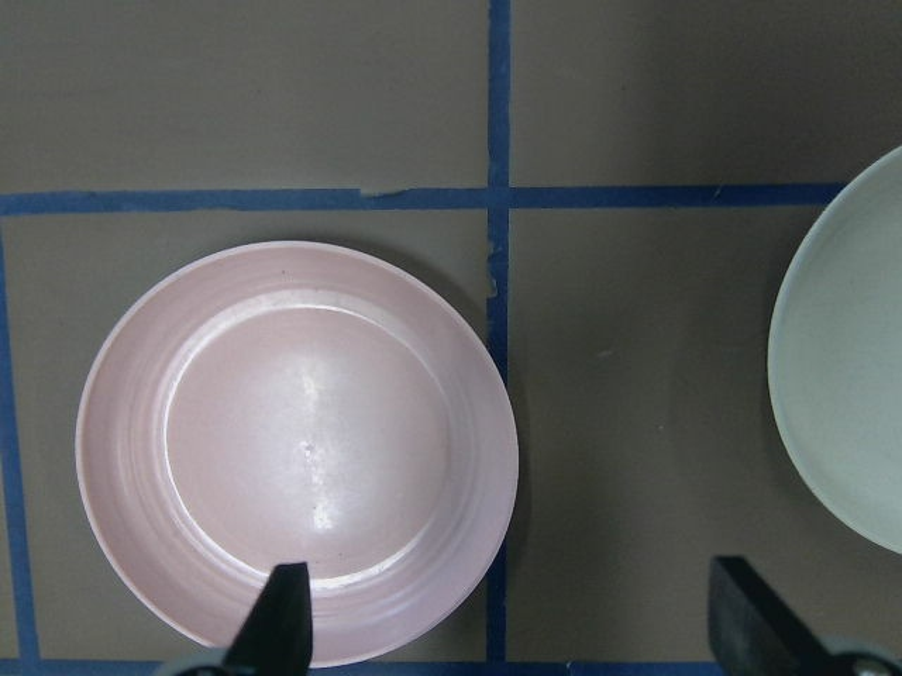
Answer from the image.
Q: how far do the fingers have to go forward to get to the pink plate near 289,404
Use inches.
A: 6.4 in.
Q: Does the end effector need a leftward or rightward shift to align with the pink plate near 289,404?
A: Left.
